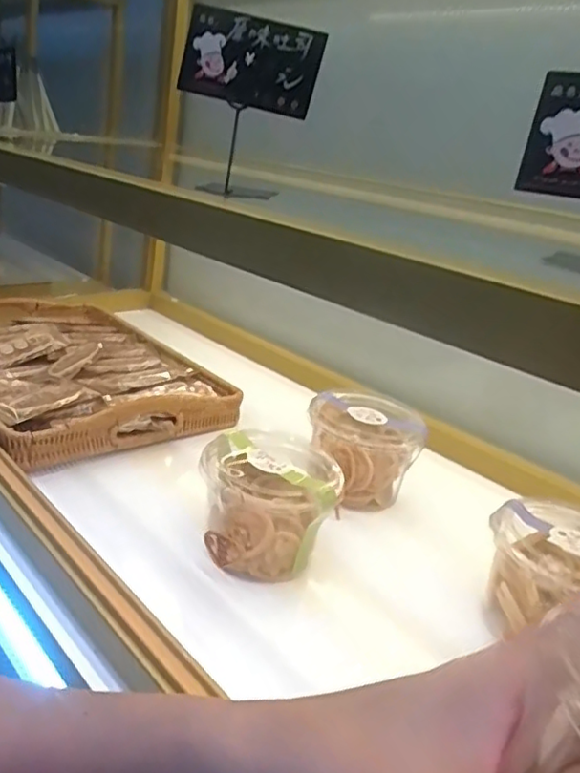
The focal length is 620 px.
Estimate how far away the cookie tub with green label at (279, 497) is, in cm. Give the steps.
Edge pixels: (271, 431), (271, 582)
Real span ≈ 12.7 cm
Span in pixels = 582 - 431 = 151 px
Distance from the camera = focal length × real span / span in pixels = 620 × 12.7 / 151 = 52.1 cm
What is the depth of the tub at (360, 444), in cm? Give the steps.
Edge pixels: (361, 392), (361, 511)
Real span ≈ 12.3 cm
Span in pixels = 511 - 392 = 119 px
Distance from the camera = focal length × real span / span in pixels = 620 × 12.3 / 119 = 64.1 cm
